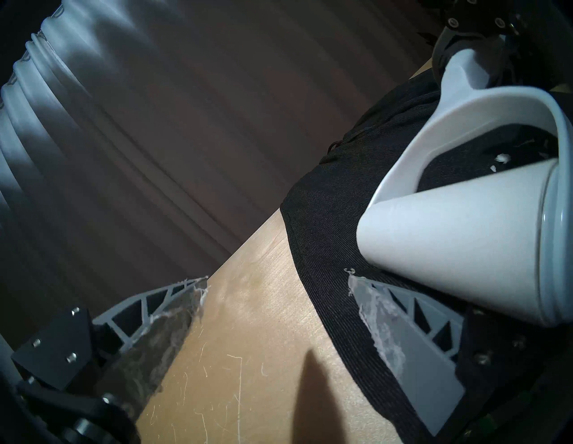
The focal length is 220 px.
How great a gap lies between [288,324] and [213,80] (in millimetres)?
1204

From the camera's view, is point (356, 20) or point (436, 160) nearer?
point (436, 160)

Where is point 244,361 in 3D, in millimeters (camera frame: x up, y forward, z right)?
(-124, 181, -35)

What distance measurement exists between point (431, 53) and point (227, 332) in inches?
64.07

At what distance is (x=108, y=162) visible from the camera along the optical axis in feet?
3.26

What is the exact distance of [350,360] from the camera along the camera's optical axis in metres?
0.11

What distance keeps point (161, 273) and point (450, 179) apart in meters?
1.33

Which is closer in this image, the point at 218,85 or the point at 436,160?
the point at 436,160

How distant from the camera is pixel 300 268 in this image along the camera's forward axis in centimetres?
21.7

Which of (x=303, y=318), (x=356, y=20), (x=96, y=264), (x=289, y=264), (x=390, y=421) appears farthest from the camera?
(x=96, y=264)

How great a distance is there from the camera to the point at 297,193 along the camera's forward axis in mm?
427

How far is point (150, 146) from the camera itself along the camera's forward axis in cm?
102.5

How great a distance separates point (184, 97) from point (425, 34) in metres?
1.31

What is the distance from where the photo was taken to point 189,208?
1.10 meters

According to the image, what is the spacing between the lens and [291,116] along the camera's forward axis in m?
1.09

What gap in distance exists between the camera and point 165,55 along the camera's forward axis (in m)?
0.96

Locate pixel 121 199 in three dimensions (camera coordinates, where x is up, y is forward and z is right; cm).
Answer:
(11.3, 104.4, -84.0)

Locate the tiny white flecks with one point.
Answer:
(500,159)
